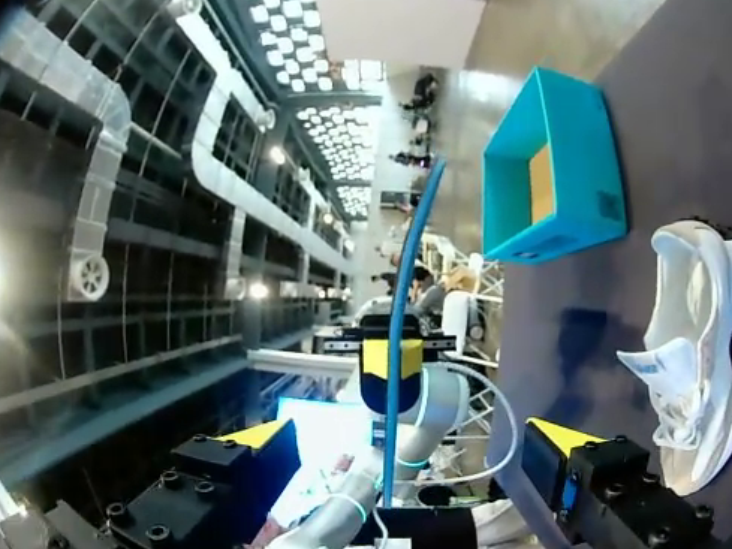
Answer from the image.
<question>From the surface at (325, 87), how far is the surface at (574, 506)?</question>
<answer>852 cm</answer>
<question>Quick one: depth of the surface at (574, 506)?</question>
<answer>6 cm</answer>
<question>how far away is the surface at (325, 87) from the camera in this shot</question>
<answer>697 cm</answer>
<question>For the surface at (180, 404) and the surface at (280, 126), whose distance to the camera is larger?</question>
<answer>the surface at (280, 126)</answer>
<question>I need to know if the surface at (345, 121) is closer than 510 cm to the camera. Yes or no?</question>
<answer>no</answer>
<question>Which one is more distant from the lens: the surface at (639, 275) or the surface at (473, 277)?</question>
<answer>the surface at (473, 277)</answer>
